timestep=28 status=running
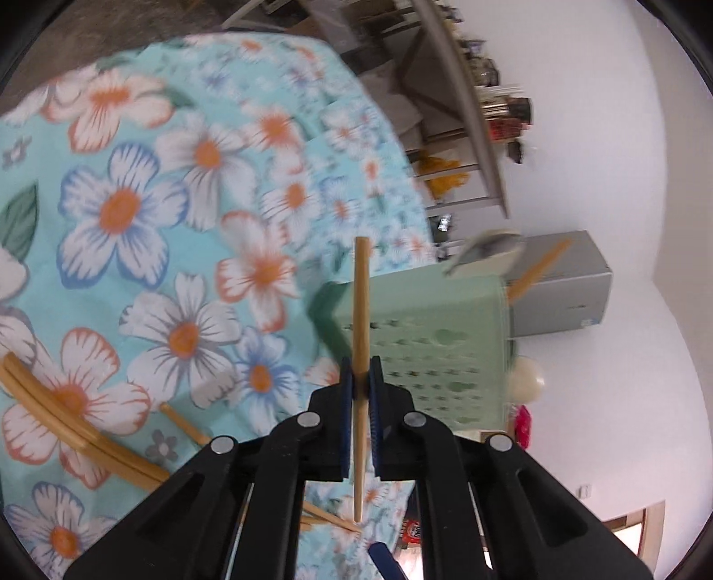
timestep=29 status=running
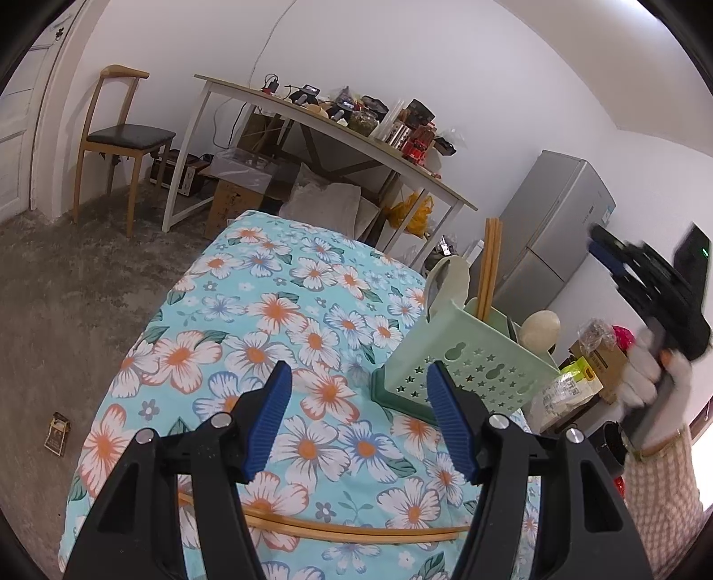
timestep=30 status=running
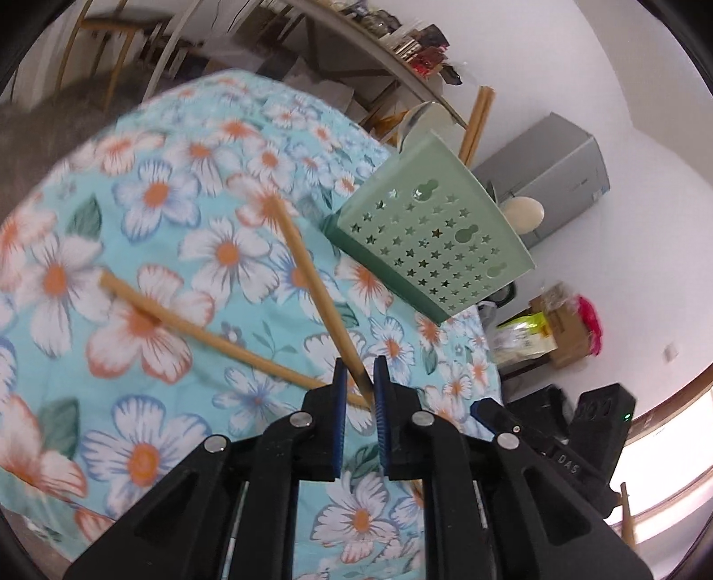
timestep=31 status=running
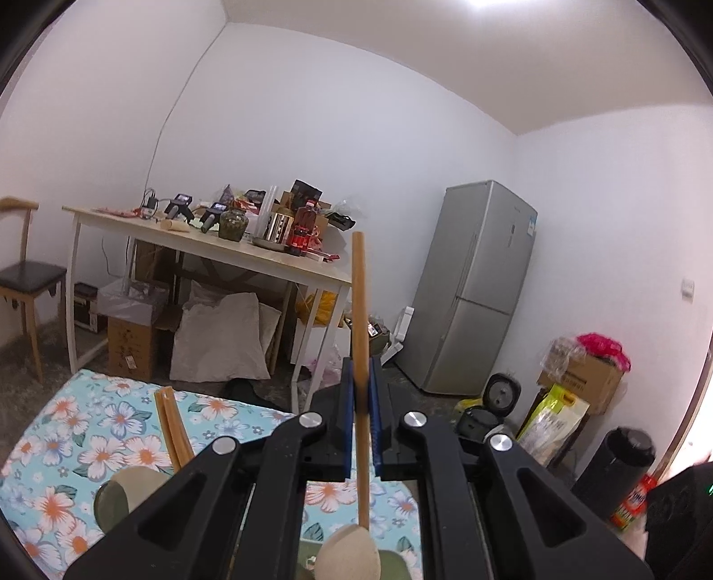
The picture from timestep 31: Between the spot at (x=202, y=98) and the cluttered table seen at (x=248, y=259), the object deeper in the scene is the spot at (x=202, y=98).
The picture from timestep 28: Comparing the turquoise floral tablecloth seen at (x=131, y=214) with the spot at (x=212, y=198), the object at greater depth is the spot at (x=212, y=198).
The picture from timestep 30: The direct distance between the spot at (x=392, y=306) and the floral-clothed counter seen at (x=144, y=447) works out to 0.228 m.
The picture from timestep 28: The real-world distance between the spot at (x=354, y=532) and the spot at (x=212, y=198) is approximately 0.309 m.
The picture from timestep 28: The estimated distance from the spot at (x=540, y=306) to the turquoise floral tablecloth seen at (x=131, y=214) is 2.226 m.
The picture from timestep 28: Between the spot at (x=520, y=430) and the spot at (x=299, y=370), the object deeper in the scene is the spot at (x=520, y=430).
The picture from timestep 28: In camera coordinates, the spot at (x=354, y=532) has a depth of 0.198 m.
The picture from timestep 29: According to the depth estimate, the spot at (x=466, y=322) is 0.226 m from the camera.
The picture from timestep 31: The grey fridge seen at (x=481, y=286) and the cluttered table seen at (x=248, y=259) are 1.534 m apart.
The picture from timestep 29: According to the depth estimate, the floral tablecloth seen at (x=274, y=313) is 0.285 m from the camera.
